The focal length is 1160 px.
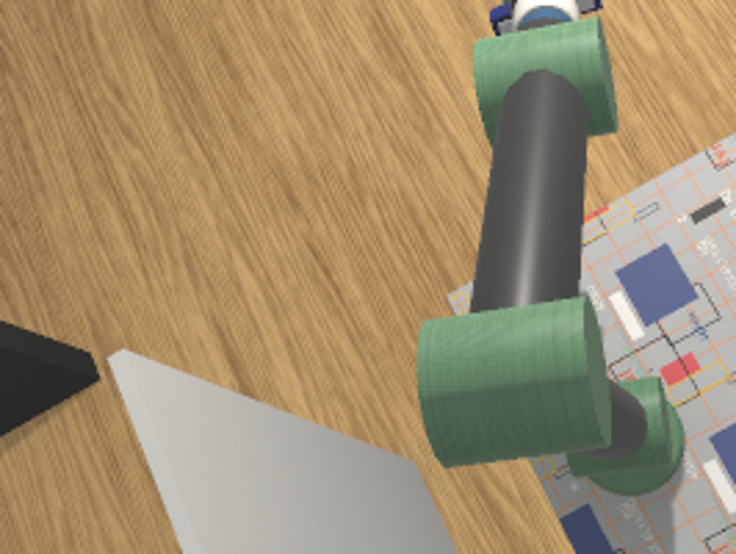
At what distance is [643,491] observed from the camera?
1335 mm

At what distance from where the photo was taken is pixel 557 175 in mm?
874

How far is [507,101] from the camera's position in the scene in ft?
3.180

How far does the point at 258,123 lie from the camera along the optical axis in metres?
2.560

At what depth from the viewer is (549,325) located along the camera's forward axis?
729 mm

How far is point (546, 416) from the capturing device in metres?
0.718

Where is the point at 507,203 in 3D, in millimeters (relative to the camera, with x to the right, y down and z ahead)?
(105, -55, 856)

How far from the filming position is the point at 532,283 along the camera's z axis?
0.785 m

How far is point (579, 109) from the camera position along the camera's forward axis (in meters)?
0.953

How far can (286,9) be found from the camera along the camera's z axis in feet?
8.581
